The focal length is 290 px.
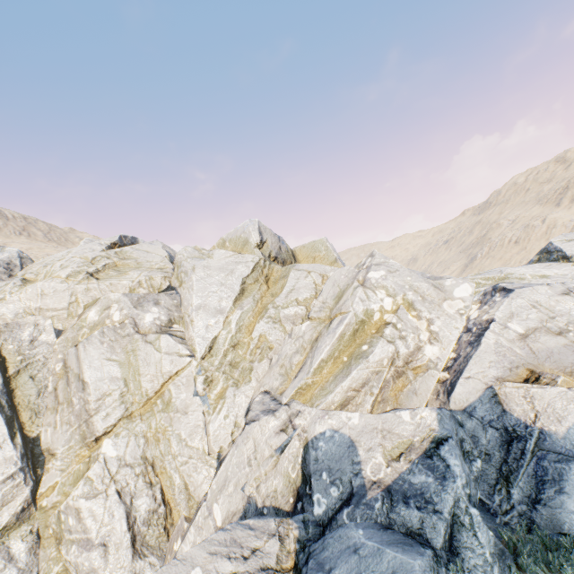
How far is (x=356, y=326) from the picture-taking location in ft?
36.2

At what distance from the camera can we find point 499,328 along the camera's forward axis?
929 centimetres

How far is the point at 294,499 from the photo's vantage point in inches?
317

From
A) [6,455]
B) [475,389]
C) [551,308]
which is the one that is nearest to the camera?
[475,389]

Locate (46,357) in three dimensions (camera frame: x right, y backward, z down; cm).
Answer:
(-1443, -1720, 422)

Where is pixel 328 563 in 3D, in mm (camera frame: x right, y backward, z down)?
(832, -5727, 5521)

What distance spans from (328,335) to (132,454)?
10527mm

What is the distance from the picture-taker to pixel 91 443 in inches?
542

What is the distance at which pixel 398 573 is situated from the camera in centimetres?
497

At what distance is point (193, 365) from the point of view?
563 inches

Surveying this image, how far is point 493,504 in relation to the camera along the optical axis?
696 cm

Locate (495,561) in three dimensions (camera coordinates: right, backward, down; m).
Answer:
(3.76, -5.18, 4.96)

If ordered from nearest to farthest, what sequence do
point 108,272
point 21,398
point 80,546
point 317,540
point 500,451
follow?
point 317,540 → point 500,451 → point 80,546 → point 21,398 → point 108,272

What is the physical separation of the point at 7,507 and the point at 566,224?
88555 millimetres

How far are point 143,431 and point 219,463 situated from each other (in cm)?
422

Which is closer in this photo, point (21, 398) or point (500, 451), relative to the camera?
point (500, 451)

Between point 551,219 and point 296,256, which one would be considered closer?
point 296,256

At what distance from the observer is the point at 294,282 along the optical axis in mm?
17172

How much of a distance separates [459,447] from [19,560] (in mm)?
18753

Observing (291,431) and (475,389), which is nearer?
(475,389)

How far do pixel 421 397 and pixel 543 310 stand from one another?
4.85 metres

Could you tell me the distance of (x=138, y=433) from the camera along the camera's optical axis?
1349 cm

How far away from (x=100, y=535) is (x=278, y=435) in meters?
9.13
